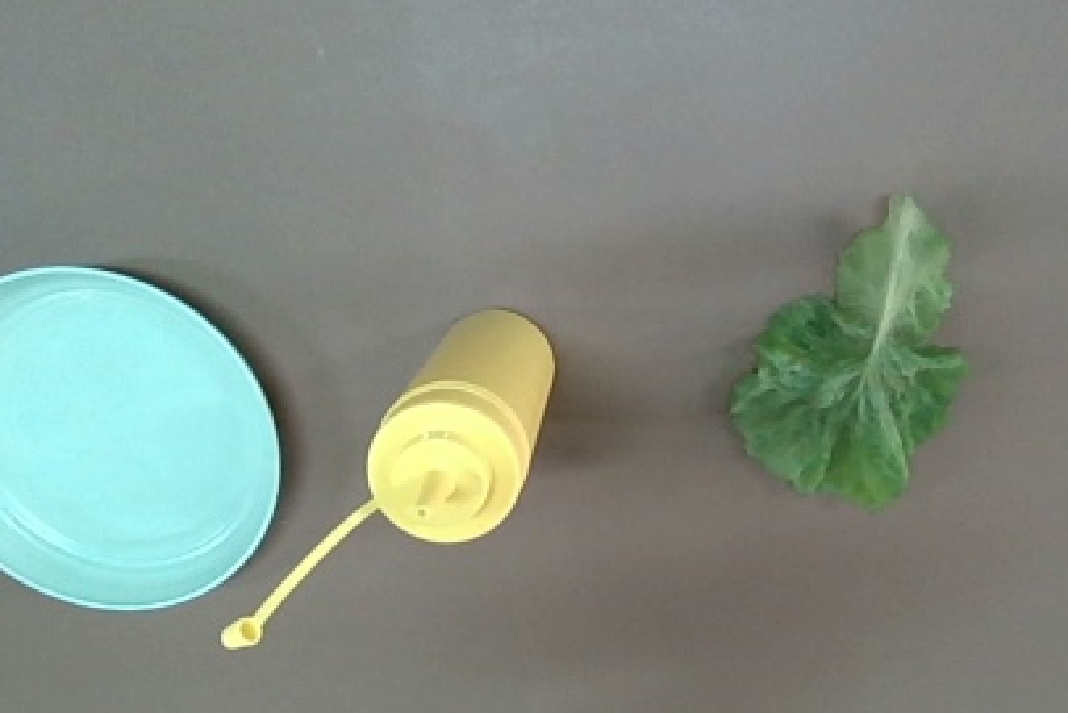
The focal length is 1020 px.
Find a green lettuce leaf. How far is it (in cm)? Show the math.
Pixel: (850, 382)
Endpoints: (791, 483), (938, 231)
Size in pixels = √((938 - 791)² + (483 - 231)²) = 292 px
True size ≈ 15.9 cm
Distance from the camera = focal length · true size / size in pixels = 1020 · 15.9 / 292 = 55.5 cm
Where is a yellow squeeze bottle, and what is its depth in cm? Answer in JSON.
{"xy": [453, 440], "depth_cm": 40.0}
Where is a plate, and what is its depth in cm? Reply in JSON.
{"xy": [90, 427], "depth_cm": 56.6}
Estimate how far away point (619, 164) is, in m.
0.529
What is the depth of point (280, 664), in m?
0.620
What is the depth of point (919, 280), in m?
0.528
